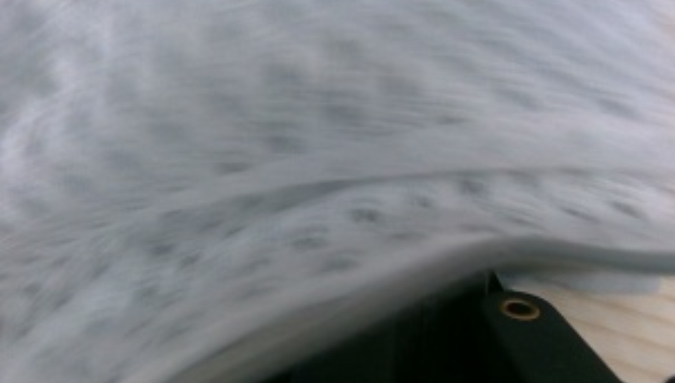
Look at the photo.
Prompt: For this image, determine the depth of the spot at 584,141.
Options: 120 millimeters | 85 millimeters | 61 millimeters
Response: 120 millimeters

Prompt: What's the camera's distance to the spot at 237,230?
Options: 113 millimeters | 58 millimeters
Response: 113 millimeters

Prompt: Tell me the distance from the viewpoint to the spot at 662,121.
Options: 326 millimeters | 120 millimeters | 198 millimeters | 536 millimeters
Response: 120 millimeters

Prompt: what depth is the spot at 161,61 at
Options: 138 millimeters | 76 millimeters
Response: 138 millimeters

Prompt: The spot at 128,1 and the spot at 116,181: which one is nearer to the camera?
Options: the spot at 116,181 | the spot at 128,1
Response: the spot at 116,181

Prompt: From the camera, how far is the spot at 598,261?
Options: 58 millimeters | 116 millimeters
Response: 116 millimeters

